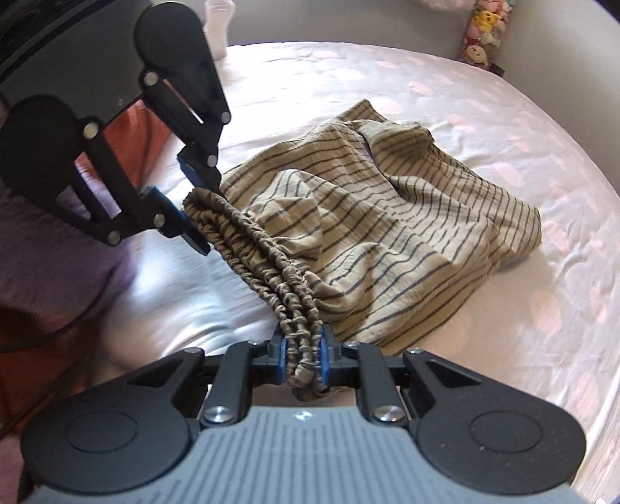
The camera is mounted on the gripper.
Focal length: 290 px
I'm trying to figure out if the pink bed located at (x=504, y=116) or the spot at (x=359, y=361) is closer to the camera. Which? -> the spot at (x=359, y=361)
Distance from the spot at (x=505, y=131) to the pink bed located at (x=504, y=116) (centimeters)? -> 11.2 cm
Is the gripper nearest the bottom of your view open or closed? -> It is closed on the gathered edge of the striped fabric.
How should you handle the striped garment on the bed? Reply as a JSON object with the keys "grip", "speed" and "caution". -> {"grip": "pinch the gathered edge firmly", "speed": "slow", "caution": "avoid snagging or overstretching the fabric"}
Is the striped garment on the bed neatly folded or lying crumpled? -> Lying crumpled
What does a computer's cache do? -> It keeps frequently used data close at hand so that it can be fetched more quickly.
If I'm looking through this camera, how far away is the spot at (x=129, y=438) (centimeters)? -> 4.4 cm
